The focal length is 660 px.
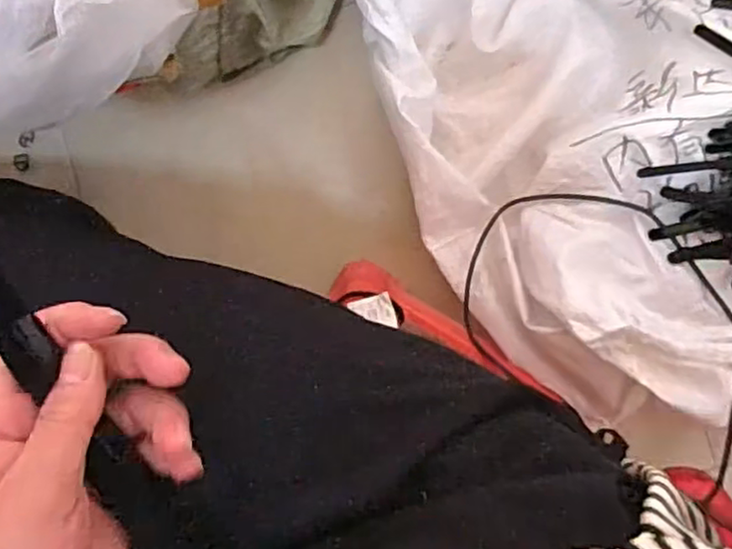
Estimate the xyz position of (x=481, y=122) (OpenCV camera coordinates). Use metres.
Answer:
(0.123, -0.167, 0.695)

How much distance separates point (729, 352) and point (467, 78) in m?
0.35

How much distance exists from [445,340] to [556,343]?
0.329ft

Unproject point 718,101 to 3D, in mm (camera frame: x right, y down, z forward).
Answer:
(303, -153, 563)

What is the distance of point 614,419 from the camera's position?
0.62m

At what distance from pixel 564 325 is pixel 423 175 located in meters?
0.19

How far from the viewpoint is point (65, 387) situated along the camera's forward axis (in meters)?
0.25

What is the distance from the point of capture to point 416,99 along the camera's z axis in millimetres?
643

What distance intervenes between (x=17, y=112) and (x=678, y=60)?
547mm

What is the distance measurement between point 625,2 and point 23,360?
2.061 ft

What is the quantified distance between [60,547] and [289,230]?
20.42 inches

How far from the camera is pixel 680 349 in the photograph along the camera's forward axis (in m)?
0.56

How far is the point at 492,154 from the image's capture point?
2.301 ft

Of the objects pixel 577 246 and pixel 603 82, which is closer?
pixel 577 246

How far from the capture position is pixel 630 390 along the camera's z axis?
1.990ft

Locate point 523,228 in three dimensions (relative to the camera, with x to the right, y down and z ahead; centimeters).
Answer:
(15.3, -4.9, 65.1)

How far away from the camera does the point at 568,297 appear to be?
586 millimetres

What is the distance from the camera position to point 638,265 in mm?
599

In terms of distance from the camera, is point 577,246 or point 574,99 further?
point 574,99

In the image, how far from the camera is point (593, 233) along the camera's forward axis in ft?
2.01
